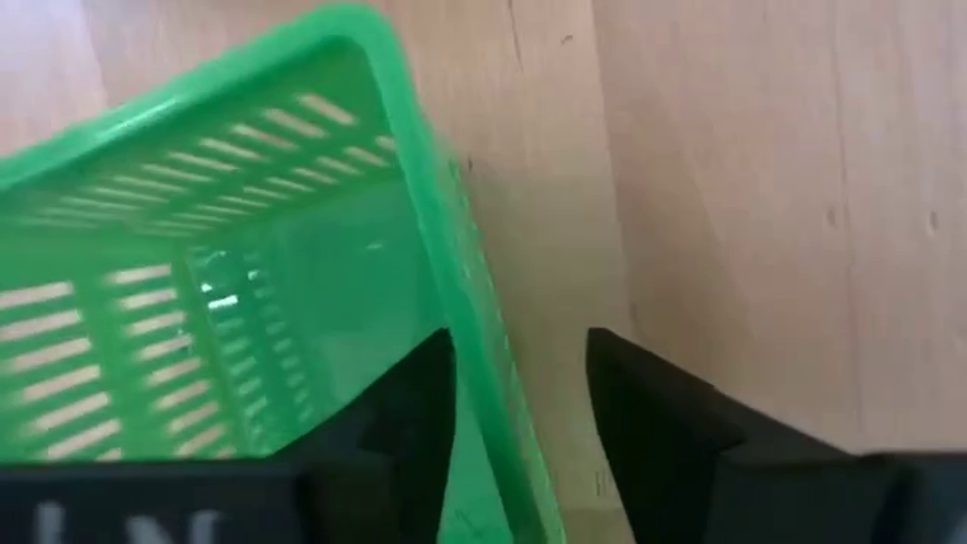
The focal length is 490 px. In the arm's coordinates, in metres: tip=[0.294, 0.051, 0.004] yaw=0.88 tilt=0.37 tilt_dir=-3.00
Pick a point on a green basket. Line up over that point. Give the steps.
Green basket: pixel (227, 259)
Spot straight below the gripper: (545, 335)
Error right in the picture ≈ -0.090 m
Error up in the picture ≈ 0.018 m
Picture right, in the arm's axes = (cos(yaw), sin(yaw)) = (cos(0.88), sin(0.88)) = (0.637, 0.771)
Picture up, in the arm's axes = (-sin(yaw), cos(yaw)) = (-0.771, 0.637)
Move = error right × picture right + error up × picture up = -0.090 × (0.637, 0.771) + 0.018 × (-0.771, 0.637) = (-0.071, -0.058) m
New position = tip + move = (0.294, 0.051) + (-0.071, -0.058) = (0.223, -0.007) m
Length of the move = √((-0.071)² + (-0.058)²) = 0.092 m
Lined up before moving (within 0.02 m)? 0.092 ≥ 0.02, so no
